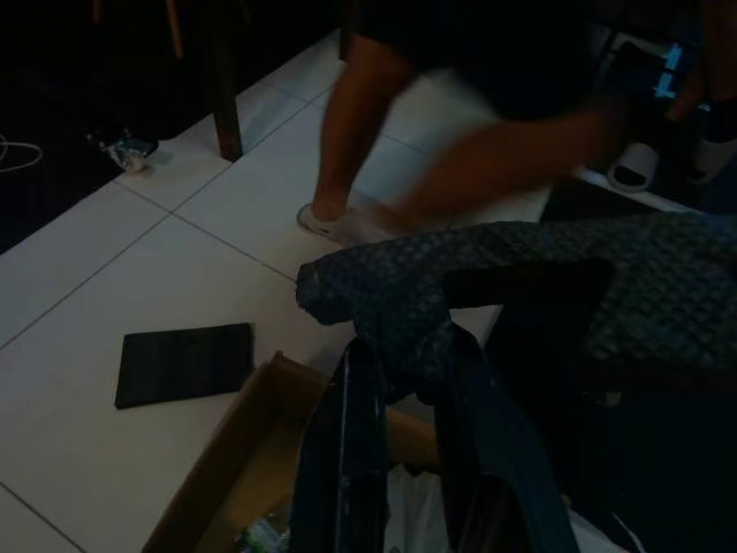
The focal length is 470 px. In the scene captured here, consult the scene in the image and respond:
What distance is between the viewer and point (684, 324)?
0.264 feet

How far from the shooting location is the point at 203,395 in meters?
0.80

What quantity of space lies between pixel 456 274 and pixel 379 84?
0.72 metres

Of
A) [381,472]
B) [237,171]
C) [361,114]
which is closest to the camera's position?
[381,472]

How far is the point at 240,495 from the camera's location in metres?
0.70

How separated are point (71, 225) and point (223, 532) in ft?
2.33

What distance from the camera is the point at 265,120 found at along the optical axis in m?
1.23

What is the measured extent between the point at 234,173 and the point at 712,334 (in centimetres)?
112.5

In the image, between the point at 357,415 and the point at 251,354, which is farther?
the point at 251,354

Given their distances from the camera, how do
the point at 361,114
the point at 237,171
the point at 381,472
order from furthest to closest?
1. the point at 237,171
2. the point at 361,114
3. the point at 381,472

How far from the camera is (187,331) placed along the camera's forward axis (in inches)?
33.84

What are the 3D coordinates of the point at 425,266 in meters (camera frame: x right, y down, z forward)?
(0.012, -0.001, 0.098)

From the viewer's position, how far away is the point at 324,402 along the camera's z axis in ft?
0.29

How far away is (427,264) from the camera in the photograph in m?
0.10

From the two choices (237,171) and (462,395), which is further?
(237,171)

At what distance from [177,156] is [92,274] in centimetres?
36.2

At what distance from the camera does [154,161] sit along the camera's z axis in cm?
111.2

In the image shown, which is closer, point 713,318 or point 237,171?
point 713,318

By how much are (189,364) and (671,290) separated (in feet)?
2.78

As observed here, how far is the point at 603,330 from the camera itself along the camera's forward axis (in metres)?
0.08

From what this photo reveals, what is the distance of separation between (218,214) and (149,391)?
40.6 cm

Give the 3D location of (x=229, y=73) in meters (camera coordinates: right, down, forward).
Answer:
(-0.291, -0.423, 0.985)

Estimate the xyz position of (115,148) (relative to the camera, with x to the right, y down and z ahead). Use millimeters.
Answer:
(-552, -276, 1024)
